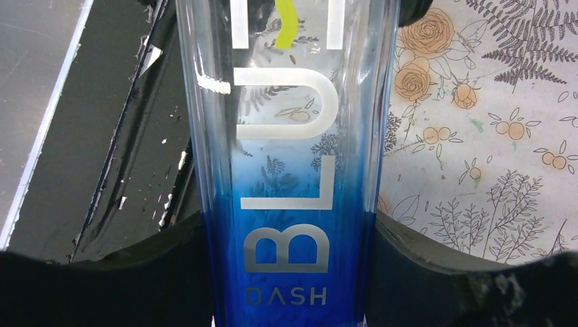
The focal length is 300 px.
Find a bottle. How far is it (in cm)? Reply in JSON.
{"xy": [287, 58], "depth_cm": 8.0}
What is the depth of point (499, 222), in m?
0.21
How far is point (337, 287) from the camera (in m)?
0.10
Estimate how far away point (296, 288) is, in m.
0.10
